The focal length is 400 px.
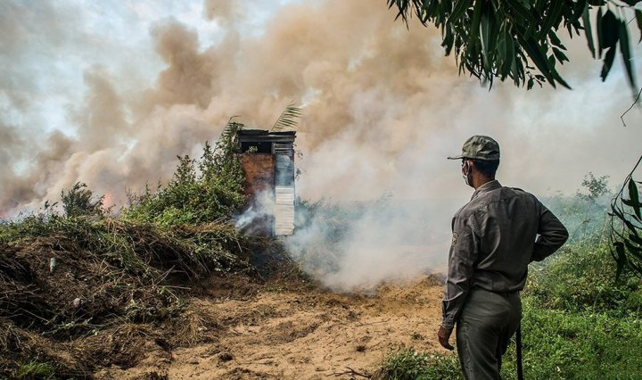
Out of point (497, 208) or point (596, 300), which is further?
point (596, 300)

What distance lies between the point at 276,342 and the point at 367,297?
267cm

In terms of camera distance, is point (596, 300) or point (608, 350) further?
point (596, 300)

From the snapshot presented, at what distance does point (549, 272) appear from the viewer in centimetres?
692

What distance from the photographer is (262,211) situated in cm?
1226

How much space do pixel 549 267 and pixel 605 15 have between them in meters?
7.11

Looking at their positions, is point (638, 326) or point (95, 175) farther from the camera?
point (95, 175)

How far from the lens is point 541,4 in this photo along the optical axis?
1435mm

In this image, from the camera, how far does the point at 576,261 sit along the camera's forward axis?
22.3 feet

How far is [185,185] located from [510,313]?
9.49 metres

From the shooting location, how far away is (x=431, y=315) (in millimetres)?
6516

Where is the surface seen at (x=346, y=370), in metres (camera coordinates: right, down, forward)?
(0.27, 1.94, 4.34)

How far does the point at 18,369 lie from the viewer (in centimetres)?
376

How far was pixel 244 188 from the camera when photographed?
12.3 metres

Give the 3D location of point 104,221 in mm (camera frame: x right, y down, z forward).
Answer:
(-4127, 604, 7688)

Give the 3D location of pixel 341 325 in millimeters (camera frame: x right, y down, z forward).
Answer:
(306, 2058, 6137)

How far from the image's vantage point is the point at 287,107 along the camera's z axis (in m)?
15.3

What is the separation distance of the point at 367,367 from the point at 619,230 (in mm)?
5332

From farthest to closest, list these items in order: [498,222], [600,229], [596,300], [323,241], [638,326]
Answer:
1. [323,241]
2. [600,229]
3. [596,300]
4. [638,326]
5. [498,222]

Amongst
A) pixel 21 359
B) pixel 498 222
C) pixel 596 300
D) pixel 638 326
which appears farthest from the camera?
pixel 596 300

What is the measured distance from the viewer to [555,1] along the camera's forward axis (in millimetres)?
1285

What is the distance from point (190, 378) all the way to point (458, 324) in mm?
3218

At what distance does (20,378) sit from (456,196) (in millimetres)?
14241
